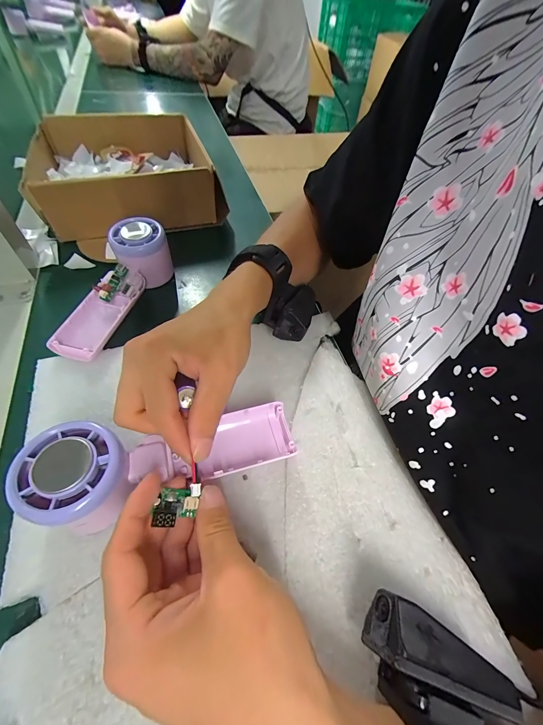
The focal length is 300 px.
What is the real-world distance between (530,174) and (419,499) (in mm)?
207

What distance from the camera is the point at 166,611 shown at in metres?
0.13

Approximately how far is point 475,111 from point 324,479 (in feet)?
0.81

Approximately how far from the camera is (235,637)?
4.66 inches

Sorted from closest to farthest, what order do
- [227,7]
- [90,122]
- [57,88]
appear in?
[90,122] < [227,7] < [57,88]

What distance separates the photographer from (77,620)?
167mm

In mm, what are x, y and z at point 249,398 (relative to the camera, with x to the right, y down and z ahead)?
(-19, 30, 254)

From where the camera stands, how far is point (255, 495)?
0.22 m

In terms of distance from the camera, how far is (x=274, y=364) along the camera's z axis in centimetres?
27.9

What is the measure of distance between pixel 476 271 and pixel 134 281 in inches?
11.34

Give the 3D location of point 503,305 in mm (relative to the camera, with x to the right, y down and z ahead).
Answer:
(124, -30, 157)

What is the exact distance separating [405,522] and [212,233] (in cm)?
40.4

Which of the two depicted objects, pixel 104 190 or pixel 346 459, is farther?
pixel 104 190

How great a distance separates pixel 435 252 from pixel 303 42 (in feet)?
4.01

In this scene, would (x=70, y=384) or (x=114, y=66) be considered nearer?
(x=70, y=384)

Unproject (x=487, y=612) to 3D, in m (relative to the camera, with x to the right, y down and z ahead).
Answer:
(0.136, 0.157, 0.186)

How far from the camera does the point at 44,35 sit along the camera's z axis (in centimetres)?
99.6

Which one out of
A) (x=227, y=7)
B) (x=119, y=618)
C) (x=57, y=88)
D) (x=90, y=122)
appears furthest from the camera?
(x=57, y=88)

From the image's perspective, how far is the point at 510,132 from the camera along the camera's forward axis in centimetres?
15.3

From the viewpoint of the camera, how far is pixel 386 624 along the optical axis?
0.15m

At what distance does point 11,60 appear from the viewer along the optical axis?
1240 millimetres

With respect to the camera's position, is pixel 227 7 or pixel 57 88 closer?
pixel 227 7

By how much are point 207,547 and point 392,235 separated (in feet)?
0.73
